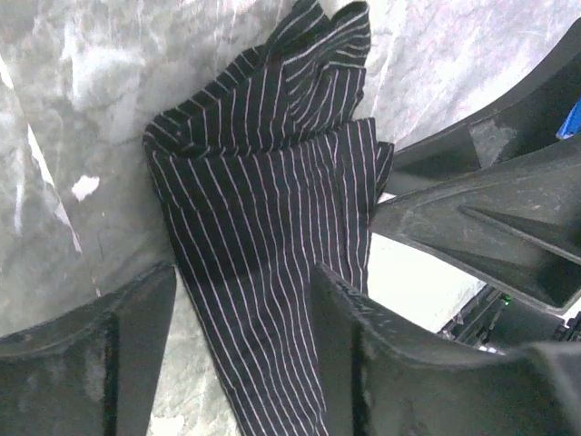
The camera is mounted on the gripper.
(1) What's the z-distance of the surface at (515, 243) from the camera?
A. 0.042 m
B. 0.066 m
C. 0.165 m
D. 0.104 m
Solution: C.
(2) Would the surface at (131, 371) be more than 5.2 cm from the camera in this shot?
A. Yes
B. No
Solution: A.
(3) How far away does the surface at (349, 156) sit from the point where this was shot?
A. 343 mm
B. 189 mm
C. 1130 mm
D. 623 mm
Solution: B.
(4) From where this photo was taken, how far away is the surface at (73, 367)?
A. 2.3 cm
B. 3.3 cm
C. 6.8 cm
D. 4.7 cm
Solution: C.
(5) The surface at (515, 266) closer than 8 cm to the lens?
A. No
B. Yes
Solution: A.
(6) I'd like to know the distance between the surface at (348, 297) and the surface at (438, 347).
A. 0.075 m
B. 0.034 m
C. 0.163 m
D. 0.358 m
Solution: B.
